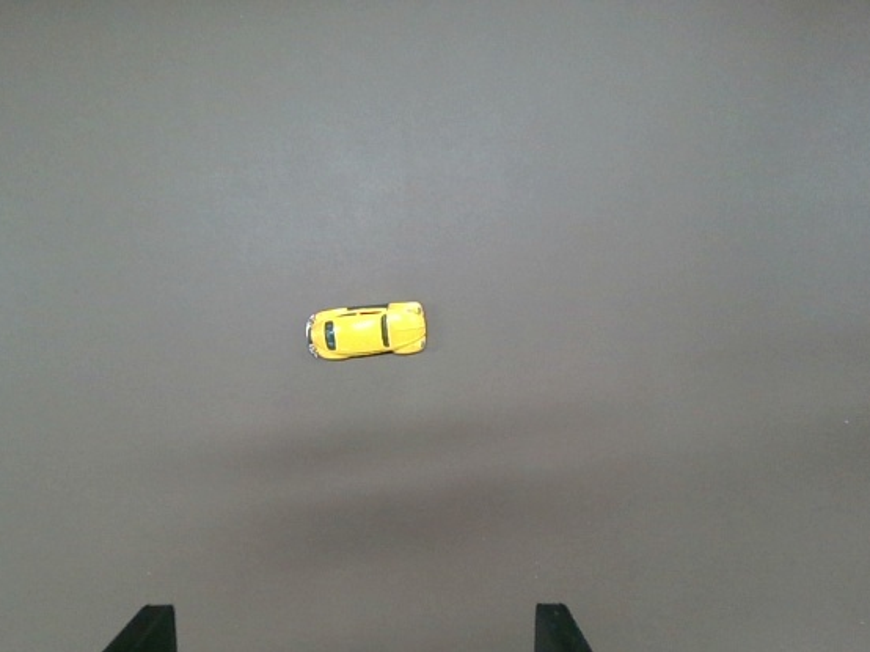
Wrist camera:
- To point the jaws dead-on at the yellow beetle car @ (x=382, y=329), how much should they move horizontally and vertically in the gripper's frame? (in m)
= left 0.003, then up 0.077
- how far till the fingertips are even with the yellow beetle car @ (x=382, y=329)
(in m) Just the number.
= 0.397
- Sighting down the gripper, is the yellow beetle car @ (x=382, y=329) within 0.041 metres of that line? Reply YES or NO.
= NO.
